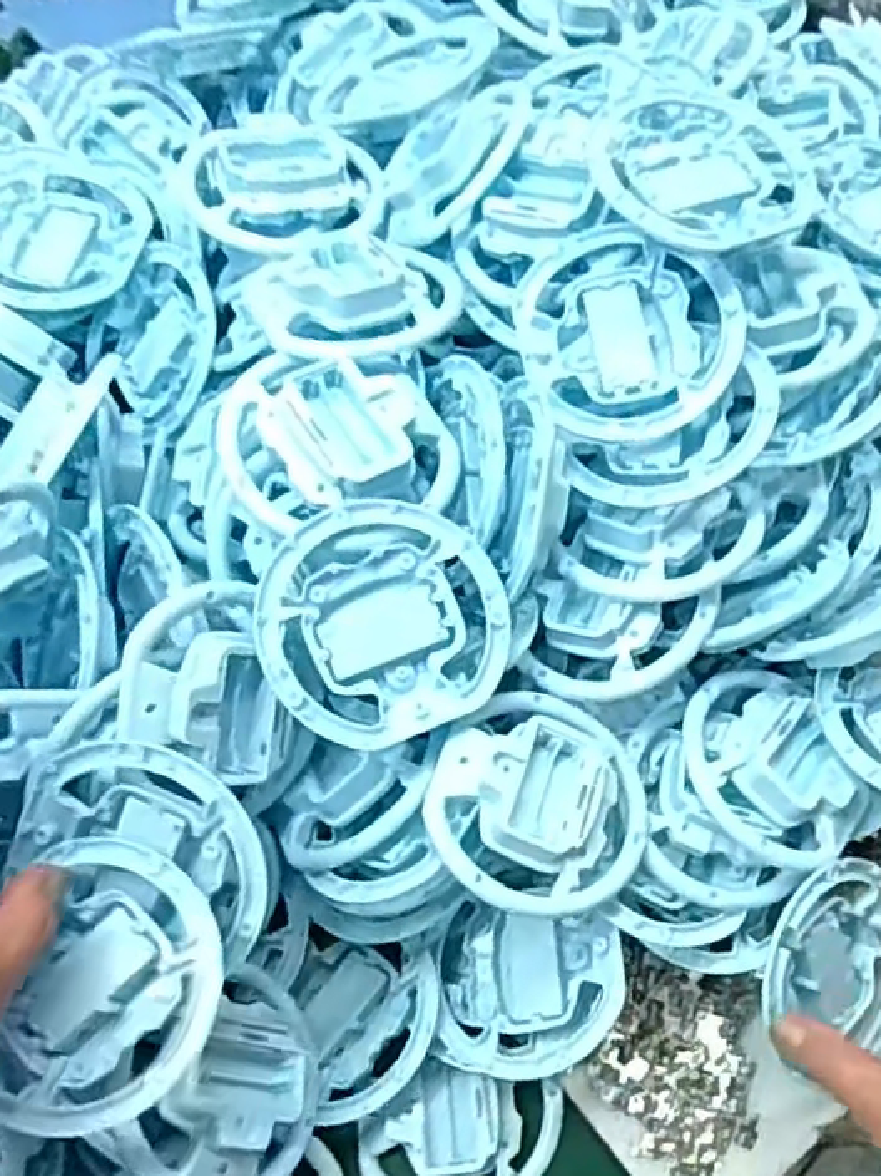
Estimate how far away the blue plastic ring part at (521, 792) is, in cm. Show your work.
Endpoints: (534, 694), (536, 916)
Physical size ~ 9.8 cm
Size in pixels = sqrt((536 - 534)**2 + (916 - 694)**2) = 222 px
Focal length ~ 1050 px
Distance from the camera = focal length * physical size / size in pixels = 1050 * 9.8 / 222 = 46.4 cm
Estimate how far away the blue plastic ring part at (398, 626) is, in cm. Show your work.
Endpoints: (253, 631), (512, 631)
Physical size ~ 11.2 cm
Size in pixels = 512 - 253 = 259 px
Distance from the camera = focal length * physical size / size in pixels = 1050 * 11.2 / 259 = 45.4 cm
